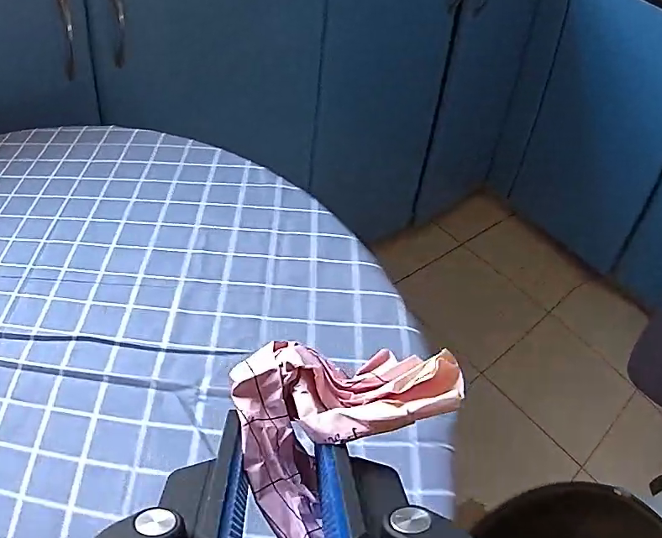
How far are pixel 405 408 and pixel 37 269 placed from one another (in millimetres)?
291

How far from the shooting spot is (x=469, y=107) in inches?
46.94

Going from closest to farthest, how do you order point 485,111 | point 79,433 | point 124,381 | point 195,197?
point 79,433
point 124,381
point 195,197
point 485,111

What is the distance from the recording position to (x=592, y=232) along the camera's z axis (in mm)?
1284

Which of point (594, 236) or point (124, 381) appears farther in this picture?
point (594, 236)

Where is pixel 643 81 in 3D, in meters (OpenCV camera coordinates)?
(0.748, -0.445, 1.001)

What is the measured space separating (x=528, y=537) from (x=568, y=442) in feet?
2.39

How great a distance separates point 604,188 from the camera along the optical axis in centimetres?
120.8

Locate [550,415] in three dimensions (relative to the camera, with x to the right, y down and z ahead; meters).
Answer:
(0.472, 0.302, 0.995)

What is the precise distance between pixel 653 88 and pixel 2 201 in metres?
1.26

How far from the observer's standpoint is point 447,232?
1388 mm

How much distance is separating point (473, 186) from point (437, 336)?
562mm

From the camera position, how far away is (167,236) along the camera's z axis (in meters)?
0.34

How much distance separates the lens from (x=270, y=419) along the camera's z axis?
0.11m

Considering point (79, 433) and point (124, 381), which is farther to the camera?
point (124, 381)

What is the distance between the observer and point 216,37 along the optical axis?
650 mm

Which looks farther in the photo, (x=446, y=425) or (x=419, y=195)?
(x=419, y=195)

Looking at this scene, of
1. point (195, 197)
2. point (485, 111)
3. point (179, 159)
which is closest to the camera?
point (195, 197)

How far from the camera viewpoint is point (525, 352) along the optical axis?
1116 millimetres

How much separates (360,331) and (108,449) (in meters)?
0.15

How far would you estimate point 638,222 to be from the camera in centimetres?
116.6

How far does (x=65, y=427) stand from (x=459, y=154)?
4.027ft

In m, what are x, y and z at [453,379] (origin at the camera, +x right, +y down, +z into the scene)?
(0.026, 0.023, 0.106)
